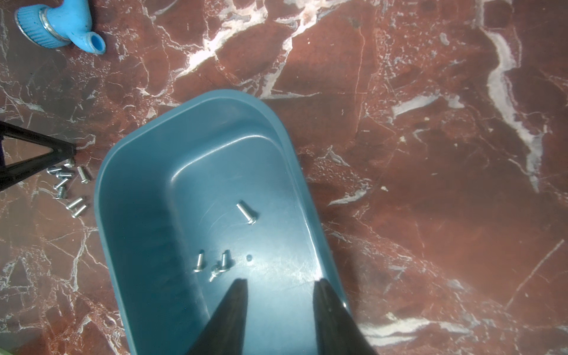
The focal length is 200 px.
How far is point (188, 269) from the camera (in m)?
0.208
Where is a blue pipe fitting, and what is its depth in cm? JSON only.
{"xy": [54, 27], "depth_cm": 22.2}
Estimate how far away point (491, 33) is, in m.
0.148
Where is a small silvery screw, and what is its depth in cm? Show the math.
Location: (251, 218)
Opposite edges: (237, 203), (254, 222)
Size in pixels = √((254 − 237)² + (222 − 203)²) = 25 px
Physical size ≈ 2.4 cm
Distance from the camera = focal length × physical size / size in pixels = 200 × 2.4 / 25 = 19.2 cm
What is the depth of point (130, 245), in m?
0.170
